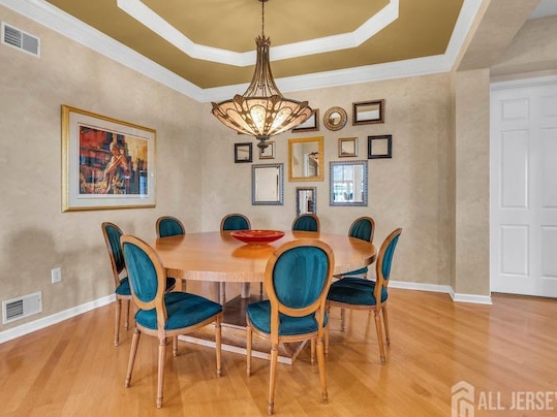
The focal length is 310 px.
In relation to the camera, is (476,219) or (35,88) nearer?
(35,88)

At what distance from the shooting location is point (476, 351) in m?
2.23

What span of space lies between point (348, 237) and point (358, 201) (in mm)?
1292

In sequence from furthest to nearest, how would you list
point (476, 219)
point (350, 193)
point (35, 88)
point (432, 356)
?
point (350, 193), point (476, 219), point (35, 88), point (432, 356)

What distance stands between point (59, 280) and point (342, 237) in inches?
101

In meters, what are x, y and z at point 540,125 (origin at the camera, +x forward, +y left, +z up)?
(3.34, -2.84, 0.90)

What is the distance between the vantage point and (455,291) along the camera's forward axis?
3363mm

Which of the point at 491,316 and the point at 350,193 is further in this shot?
the point at 350,193

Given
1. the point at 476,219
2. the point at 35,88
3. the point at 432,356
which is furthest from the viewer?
the point at 476,219

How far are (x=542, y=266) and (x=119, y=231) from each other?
14.0ft

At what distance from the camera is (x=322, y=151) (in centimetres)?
414

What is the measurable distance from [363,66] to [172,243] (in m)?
3.08

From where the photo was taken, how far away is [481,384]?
1.84 metres

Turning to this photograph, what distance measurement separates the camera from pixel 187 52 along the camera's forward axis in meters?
3.54

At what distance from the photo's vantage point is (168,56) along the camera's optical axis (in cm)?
361

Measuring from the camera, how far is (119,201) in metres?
3.43

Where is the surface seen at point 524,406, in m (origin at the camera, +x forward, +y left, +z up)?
(1.65, -1.32, -1.06)

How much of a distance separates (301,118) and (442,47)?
1949mm

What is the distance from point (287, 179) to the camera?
4.34 m

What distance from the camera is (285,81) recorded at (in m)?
4.27

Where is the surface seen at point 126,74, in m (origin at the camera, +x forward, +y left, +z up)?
(3.50, 1.67, 1.48)

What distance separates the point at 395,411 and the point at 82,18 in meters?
3.85
